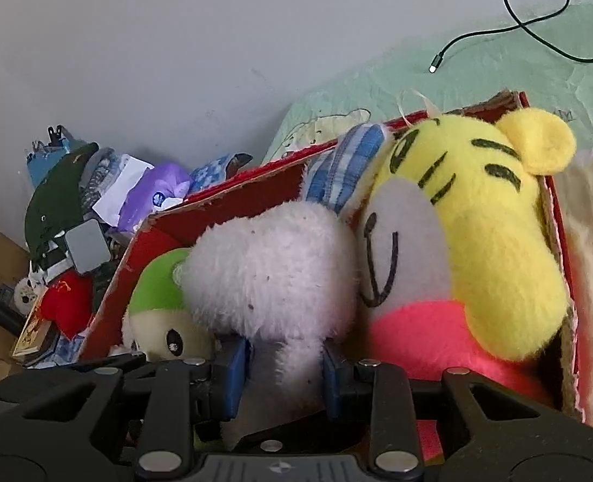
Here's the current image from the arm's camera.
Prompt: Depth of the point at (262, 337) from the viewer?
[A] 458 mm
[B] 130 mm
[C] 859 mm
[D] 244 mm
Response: B

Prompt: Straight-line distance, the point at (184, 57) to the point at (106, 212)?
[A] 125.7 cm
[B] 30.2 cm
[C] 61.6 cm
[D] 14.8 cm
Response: B

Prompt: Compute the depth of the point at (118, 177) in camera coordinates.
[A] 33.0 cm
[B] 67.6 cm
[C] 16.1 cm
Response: B

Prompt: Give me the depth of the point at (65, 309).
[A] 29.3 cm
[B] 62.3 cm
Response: B

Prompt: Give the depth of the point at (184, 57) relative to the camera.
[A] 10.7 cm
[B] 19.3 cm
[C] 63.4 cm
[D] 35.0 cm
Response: C

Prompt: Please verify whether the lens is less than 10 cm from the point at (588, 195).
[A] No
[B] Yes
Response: A

